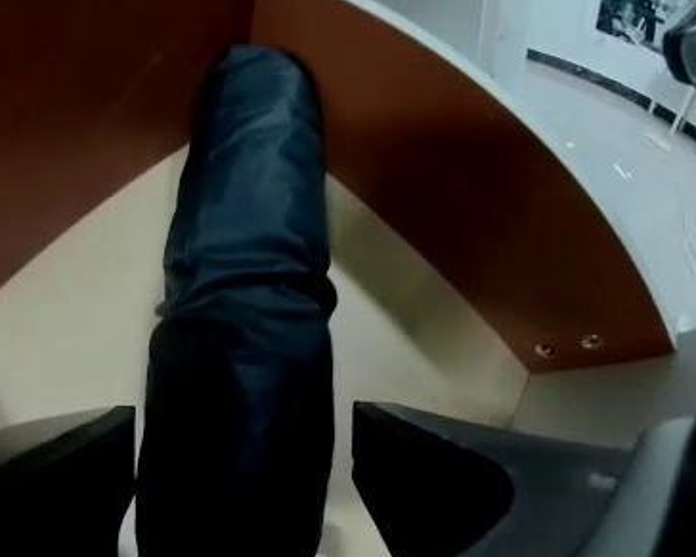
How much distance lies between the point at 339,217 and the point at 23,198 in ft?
0.53

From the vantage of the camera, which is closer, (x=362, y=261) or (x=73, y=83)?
(x=73, y=83)

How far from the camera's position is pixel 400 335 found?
6.25 inches

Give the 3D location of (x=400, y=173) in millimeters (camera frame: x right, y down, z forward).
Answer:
(28, -52, 146)

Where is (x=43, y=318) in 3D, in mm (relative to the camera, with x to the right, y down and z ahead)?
(-144, 23, 89)

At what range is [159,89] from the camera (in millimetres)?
103

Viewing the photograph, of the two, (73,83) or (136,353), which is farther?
(136,353)

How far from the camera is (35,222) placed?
0.270 ft

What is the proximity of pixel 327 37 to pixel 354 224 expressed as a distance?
97 millimetres

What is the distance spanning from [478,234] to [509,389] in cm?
10.4

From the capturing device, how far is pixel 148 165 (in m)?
0.13

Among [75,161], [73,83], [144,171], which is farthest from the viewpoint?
[144,171]

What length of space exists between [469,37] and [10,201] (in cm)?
68.6

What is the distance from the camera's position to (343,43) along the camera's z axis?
0.11 meters

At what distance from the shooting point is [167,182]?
0.440ft

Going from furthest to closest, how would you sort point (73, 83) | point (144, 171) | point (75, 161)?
point (144, 171) → point (75, 161) → point (73, 83)

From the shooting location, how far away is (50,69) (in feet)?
0.17

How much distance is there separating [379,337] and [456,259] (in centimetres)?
6.1

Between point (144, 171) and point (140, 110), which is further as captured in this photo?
point (144, 171)

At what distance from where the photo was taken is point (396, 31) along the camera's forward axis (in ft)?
0.32

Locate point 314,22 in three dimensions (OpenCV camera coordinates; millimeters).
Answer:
(-7, -116, 106)

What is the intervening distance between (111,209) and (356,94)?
14.1 centimetres

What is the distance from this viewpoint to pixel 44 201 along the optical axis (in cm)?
8.2
